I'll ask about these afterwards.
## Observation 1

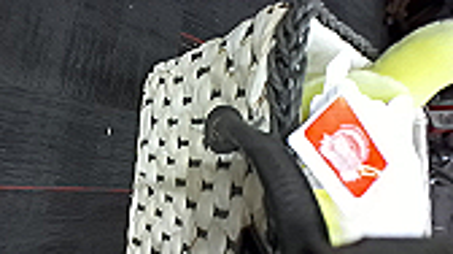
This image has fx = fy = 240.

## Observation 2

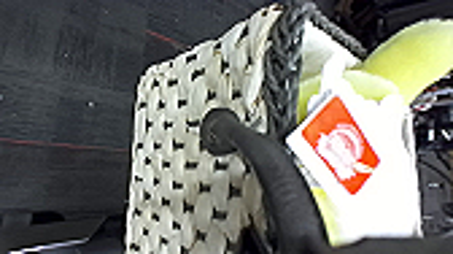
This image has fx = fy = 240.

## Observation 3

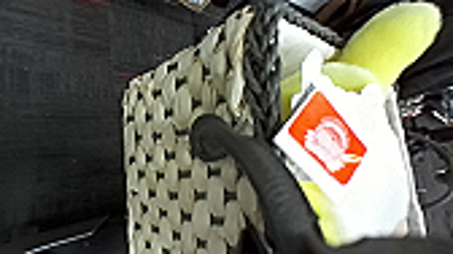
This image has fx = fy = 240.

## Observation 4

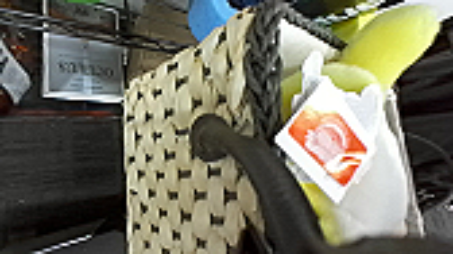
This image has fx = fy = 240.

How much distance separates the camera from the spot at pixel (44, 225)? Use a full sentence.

The estimated depth of the spot at pixel (44, 225) from the camera is 0.676 m.

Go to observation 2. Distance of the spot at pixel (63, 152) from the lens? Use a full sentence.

The estimated depth of the spot at pixel (63, 152) from the camera is 0.690 m.

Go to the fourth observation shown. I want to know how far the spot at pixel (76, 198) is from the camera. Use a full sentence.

The estimated depth of the spot at pixel (76, 198) from the camera is 0.739 m.

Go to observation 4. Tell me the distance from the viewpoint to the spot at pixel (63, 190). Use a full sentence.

The distance from the camera to the spot at pixel (63, 190) comes out to 0.723 m.

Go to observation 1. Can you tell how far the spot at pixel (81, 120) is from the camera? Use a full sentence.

The distance from the camera to the spot at pixel (81, 120) is 0.531 m.

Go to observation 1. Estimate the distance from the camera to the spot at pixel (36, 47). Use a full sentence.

From the lens, the spot at pixel (36, 47) is about 0.485 m away.

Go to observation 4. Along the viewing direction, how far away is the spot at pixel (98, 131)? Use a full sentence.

The spot at pixel (98, 131) lies at roughly 0.826 m from the camera.

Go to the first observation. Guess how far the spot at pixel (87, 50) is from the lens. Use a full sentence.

The distance from the camera to the spot at pixel (87, 50) comes out to 0.543 m.

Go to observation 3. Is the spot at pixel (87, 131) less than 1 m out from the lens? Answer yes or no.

Yes.

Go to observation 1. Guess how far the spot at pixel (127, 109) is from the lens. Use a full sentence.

The scene depth at the spot at pixel (127, 109) is 0.595 m.

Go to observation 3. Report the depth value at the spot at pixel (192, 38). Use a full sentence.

The distance between the lens and the spot at pixel (192, 38) is 1.191 m.

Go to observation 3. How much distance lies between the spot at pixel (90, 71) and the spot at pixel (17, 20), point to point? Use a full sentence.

Going straight from the spot at pixel (90, 71) to the spot at pixel (17, 20) covers 0.243 m.

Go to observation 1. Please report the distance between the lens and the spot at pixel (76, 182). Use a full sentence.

From where the picture was taken, the spot at pixel (76, 182) is about 0.521 m away.

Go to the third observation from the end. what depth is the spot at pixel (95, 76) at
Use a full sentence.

Seen from the camera, the spot at pixel (95, 76) lies at a depth of 0.763 m.

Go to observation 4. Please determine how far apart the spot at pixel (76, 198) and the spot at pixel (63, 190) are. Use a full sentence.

Taking depth into account, the spot at pixel (76, 198) and the spot at pixel (63, 190) are 0.045 m apart.

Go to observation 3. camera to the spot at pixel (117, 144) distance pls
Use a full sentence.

Seen from the camera, the spot at pixel (117, 144) lies at a depth of 0.855 m.

